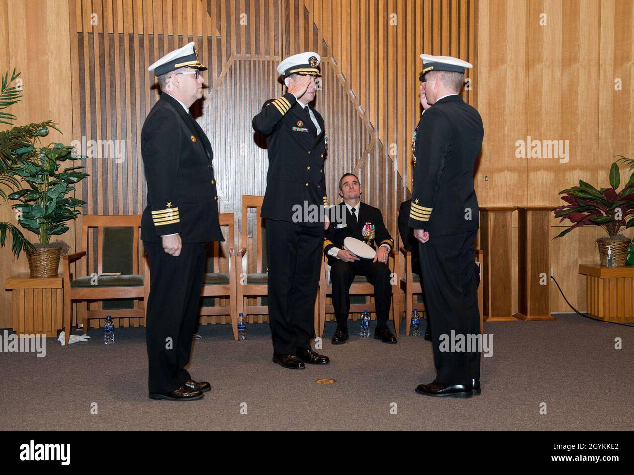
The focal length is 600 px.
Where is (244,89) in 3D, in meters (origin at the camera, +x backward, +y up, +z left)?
(-5.39, 1.34, 0.66)

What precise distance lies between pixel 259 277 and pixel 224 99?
5.56 feet

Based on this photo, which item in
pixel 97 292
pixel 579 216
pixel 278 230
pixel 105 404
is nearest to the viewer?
pixel 105 404

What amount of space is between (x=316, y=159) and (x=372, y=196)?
1.92 m

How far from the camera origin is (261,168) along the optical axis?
5.48m

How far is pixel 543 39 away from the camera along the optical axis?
5.76 meters

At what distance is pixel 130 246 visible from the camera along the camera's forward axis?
521 cm

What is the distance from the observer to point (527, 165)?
5789 mm

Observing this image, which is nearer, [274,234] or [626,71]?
[274,234]

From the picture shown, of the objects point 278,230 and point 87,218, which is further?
point 87,218

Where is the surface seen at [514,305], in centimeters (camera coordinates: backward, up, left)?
(-574, -66, -190)

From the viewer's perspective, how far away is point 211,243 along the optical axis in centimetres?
528

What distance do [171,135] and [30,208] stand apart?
248 centimetres

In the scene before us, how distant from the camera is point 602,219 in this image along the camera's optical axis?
17.4 ft

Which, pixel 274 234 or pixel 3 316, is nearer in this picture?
pixel 274 234

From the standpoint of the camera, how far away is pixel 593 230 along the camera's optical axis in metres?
5.92

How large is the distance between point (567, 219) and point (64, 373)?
4.56 meters

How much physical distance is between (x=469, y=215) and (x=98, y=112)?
359cm

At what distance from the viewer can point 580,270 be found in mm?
5760

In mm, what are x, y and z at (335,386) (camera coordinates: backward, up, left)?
(-3365, -841, -107)

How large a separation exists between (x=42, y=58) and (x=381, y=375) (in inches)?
155

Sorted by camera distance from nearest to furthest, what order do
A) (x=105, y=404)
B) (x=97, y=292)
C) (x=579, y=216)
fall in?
(x=105, y=404)
(x=97, y=292)
(x=579, y=216)

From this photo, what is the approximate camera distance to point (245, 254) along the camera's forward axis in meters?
5.23
